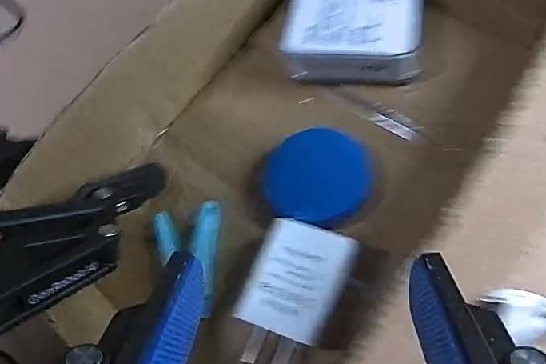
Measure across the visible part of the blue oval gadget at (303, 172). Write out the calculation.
True size ≈ 5.3 cm
Edges: (265, 163), (371, 188)
Apparent size = √((371 - 265)² + (188 - 163)²) = 109 px
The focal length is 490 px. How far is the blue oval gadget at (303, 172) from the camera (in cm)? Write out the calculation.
Depth = focal length · true size / apparent size = 490 · 5.3 / 109 = 23.8 cm
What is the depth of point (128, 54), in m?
0.234
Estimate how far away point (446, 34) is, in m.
0.267
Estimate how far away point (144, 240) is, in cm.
24.5
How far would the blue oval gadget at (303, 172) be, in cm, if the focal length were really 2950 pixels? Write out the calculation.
Depth = focal length · true size / apparent size = 2950 · 5.3 / 109 = 143.4 cm
